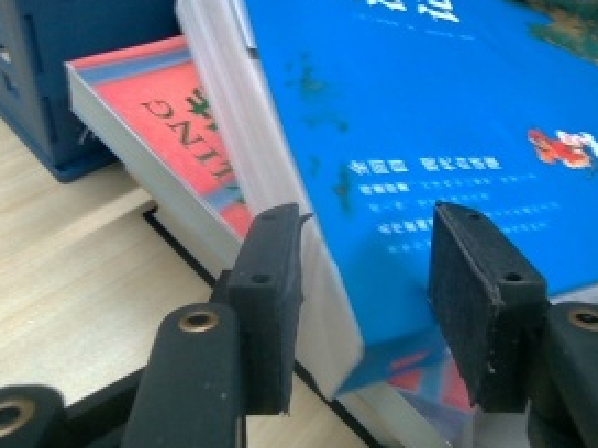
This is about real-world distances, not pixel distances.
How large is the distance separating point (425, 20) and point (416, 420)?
0.507 feet

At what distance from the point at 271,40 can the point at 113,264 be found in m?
0.12

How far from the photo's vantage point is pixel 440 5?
8.12 inches

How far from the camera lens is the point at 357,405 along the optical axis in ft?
0.60

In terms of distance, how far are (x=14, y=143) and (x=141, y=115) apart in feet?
0.37

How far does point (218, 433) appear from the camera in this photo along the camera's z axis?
49mm

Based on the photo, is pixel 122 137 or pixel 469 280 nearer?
pixel 469 280

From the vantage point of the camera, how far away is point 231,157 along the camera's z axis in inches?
6.18

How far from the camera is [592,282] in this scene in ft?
0.48

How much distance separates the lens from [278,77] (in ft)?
0.48

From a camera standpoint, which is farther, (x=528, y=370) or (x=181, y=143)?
(x=181, y=143)

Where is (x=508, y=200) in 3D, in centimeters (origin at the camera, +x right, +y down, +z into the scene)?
(7.0, -0.8, 15.5)

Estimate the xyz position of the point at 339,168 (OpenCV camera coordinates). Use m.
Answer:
(0.012, -0.016, 0.136)

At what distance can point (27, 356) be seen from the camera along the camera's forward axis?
7.07 inches

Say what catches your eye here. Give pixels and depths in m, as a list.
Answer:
- red-covered book [185,132]: 0.160 m

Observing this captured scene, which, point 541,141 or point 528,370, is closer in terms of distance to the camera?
point 528,370

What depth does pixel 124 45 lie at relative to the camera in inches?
8.28

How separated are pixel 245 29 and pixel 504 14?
0.473 feet
